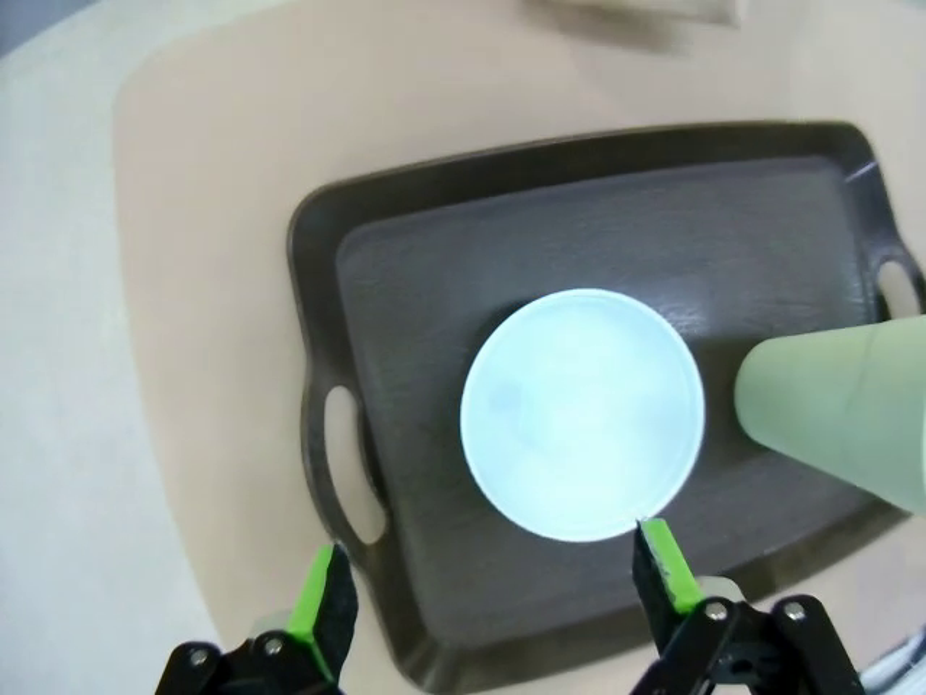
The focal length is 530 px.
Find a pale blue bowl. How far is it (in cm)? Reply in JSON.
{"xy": [583, 404], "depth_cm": 27.3}
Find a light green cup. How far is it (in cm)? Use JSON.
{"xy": [834, 398], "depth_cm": 20.3}
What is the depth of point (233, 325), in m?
0.261
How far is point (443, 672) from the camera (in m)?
0.282
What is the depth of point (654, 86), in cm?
29.2
